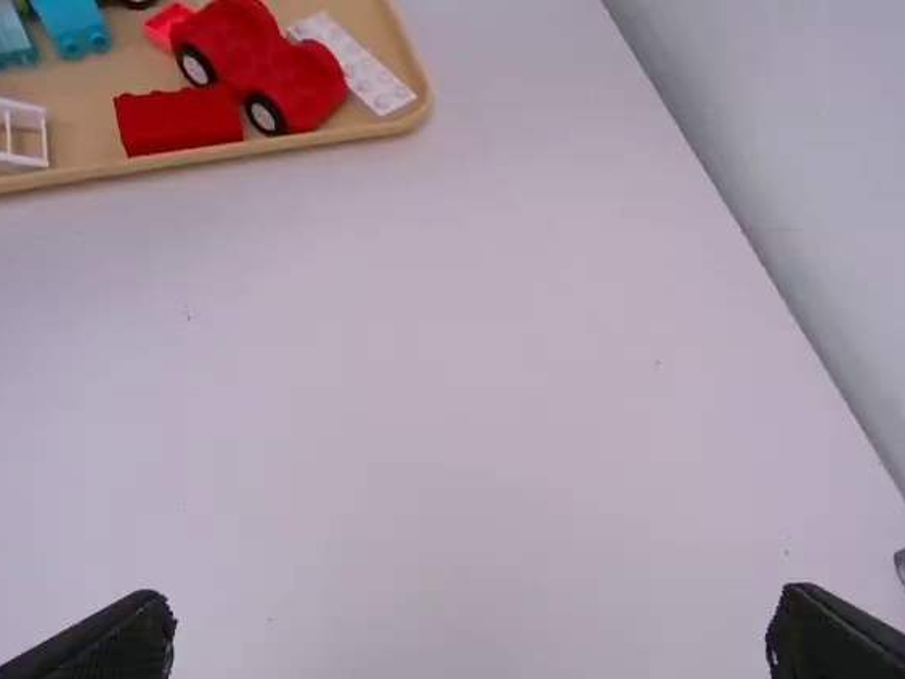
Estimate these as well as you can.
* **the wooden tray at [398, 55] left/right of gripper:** left
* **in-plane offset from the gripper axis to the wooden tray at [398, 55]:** left by 5.3 cm and up by 9.4 cm
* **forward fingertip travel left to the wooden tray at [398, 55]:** 41.3 cm
